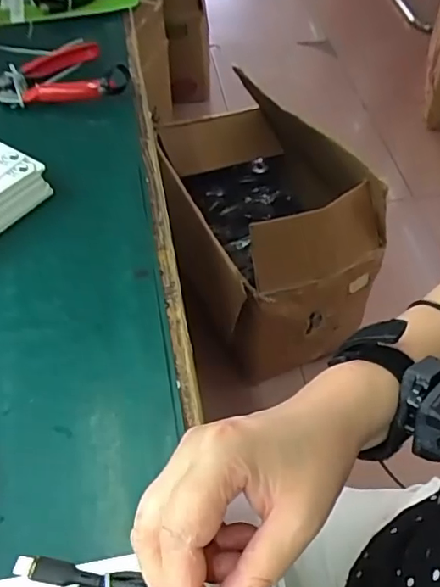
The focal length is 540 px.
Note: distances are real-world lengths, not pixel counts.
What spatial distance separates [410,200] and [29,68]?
137.1 centimetres

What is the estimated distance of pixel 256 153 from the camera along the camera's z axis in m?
1.354

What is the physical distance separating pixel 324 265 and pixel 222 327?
10.08 inches

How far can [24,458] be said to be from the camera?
33.2 centimetres

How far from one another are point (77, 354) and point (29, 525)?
0.117 m

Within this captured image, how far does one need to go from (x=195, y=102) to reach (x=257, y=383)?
3.470 feet

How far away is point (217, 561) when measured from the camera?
9.37 inches

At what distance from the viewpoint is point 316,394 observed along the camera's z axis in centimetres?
26.6

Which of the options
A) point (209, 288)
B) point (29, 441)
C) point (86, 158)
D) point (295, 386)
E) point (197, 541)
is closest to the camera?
point (197, 541)

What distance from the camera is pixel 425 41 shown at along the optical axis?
100.64 inches

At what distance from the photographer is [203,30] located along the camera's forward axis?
1.748 metres

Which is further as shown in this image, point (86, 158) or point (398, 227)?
point (398, 227)

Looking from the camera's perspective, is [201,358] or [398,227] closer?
[201,358]

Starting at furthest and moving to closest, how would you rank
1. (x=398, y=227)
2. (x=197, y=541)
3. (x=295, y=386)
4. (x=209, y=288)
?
(x=398, y=227) → (x=295, y=386) → (x=209, y=288) → (x=197, y=541)

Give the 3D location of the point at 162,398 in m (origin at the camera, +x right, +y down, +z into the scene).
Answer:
(-0.037, 0.069, 0.353)

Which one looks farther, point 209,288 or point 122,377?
point 209,288

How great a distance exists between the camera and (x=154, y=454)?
32.8 cm

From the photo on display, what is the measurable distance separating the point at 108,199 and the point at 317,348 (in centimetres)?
84.8

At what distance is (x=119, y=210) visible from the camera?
478 mm

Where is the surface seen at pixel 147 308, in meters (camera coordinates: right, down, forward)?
(-0.052, 0.011, 0.395)

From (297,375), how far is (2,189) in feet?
3.022

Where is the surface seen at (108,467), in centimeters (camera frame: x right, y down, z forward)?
(-6.7, 10.5, 32.4)

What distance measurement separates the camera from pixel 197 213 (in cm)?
113.6
